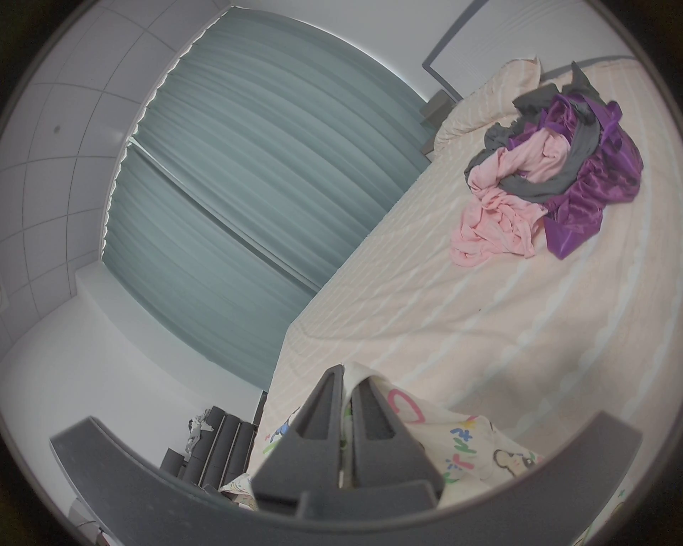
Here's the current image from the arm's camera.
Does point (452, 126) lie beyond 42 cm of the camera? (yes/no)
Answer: Yes.
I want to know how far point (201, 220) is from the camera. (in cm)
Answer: 127.4 cm.
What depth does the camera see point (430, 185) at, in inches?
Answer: 27.3 in.
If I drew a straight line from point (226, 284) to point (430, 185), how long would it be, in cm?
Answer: 168.6 cm.
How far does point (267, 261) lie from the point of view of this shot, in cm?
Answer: 143.0 cm.
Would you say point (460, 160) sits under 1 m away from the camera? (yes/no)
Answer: Yes.
